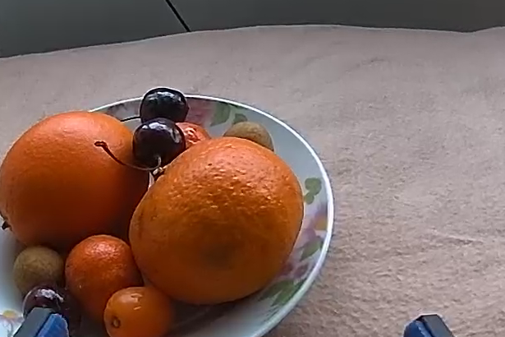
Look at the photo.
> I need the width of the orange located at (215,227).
2.3 in
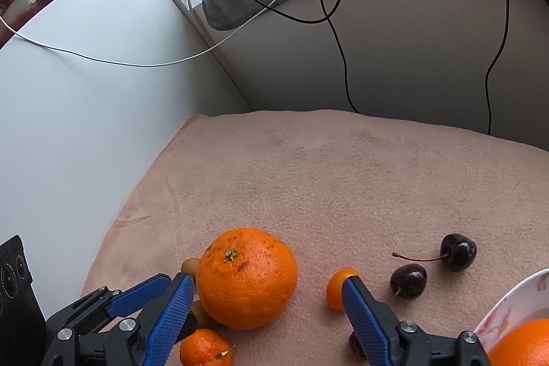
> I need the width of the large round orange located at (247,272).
2.6 in
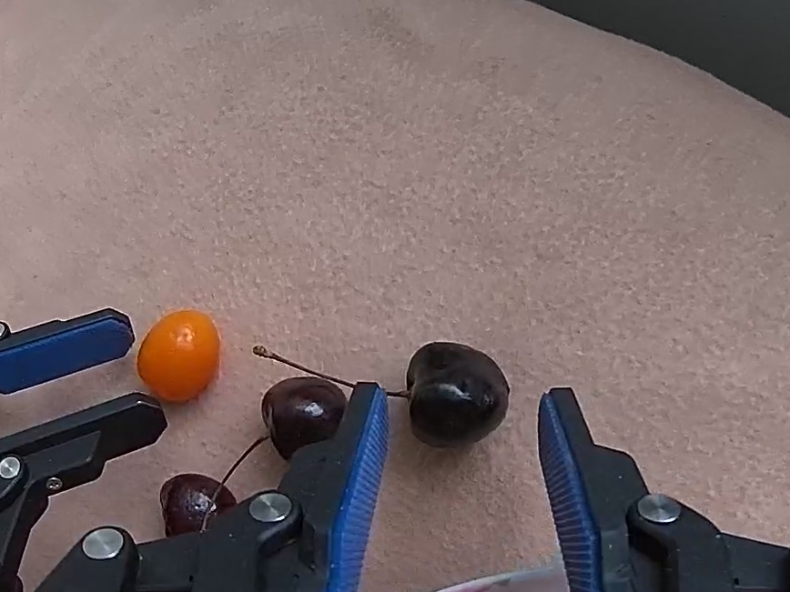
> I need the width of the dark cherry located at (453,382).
1.0 in
